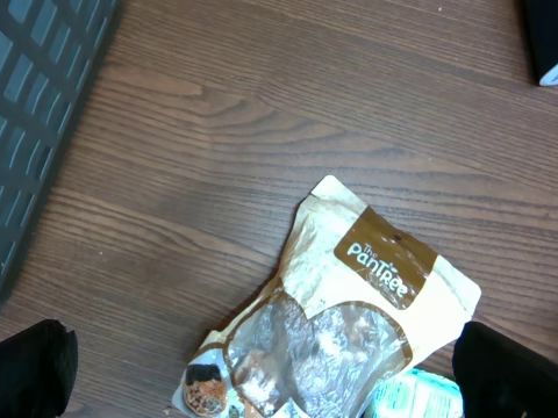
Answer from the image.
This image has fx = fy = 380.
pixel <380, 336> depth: 29.2 centimetres
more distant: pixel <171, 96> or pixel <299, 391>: pixel <171, 96>
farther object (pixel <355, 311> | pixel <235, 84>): pixel <235, 84>
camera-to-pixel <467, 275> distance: 33.9 centimetres
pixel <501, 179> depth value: 35.2 centimetres
